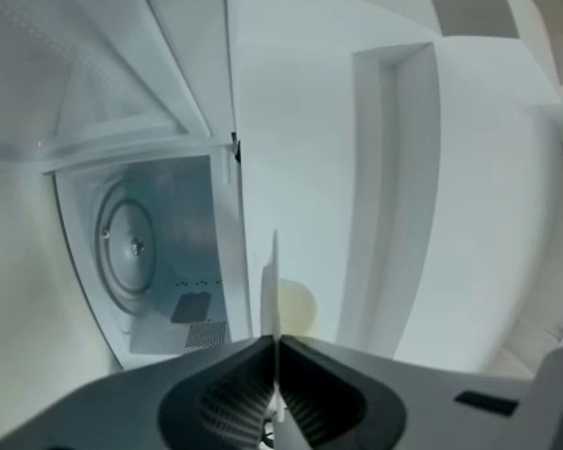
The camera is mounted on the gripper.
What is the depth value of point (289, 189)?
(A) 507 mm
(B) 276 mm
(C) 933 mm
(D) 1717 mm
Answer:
A
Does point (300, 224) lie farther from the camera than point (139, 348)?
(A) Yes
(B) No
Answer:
A
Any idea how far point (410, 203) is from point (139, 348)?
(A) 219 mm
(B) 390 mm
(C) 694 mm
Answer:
C
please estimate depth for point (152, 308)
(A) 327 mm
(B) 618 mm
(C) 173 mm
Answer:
A
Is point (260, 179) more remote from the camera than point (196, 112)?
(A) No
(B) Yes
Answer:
B
